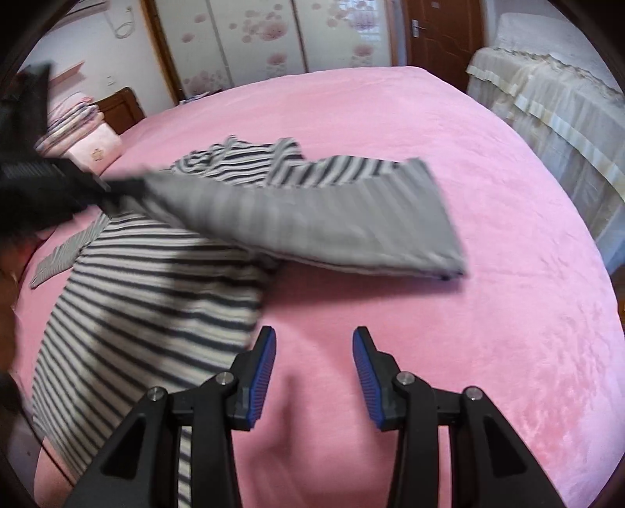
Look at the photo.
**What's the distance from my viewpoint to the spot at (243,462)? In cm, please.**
11.5 cm.

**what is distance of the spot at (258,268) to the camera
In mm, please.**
Approximately 202 mm.

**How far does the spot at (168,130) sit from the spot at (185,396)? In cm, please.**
About 110.5 cm apart.

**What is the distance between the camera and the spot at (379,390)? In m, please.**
It's about 0.075 m away.

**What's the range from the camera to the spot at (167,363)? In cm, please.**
Roughly 16.0 cm from the viewpoint.

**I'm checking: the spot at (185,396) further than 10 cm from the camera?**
no

